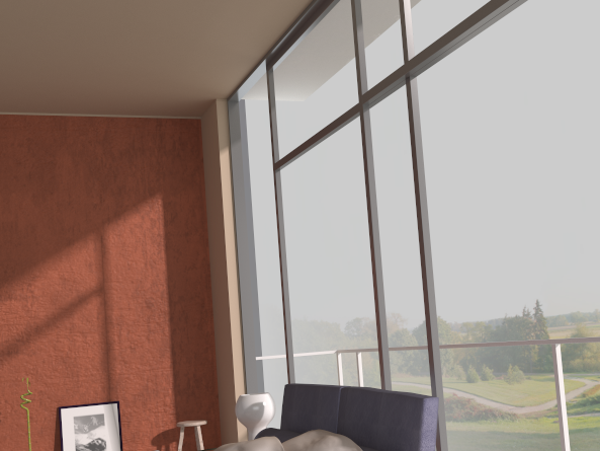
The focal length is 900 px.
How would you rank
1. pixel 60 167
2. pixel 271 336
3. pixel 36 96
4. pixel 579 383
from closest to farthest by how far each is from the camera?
pixel 36 96
pixel 60 167
pixel 579 383
pixel 271 336

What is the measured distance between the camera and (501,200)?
23227 millimetres

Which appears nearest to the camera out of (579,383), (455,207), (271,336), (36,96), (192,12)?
(192,12)

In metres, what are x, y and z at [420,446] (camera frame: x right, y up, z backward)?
(0.43, -0.78, -3.13)

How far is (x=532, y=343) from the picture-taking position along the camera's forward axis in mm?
4576

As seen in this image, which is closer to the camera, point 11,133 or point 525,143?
point 11,133

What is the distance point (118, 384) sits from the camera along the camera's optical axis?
731cm

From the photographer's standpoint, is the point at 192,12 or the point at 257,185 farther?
the point at 257,185

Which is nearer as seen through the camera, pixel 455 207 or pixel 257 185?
pixel 455 207

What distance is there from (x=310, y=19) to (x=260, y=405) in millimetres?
2346

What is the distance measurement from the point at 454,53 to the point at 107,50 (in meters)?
19.2

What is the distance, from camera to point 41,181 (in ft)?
24.2

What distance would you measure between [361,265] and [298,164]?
340cm

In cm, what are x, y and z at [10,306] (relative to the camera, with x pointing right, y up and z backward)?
(-223, -63, -715)

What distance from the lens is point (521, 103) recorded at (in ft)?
76.4

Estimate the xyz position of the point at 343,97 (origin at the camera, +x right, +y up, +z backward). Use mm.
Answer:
(1222, 3543, -25113)

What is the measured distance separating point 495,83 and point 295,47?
1859 cm

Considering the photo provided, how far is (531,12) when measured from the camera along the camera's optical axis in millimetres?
23408

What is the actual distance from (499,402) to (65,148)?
57.7 ft

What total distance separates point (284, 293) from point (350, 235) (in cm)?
1850

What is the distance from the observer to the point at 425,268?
4.12m

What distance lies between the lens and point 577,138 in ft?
74.3

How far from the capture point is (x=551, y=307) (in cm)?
2247
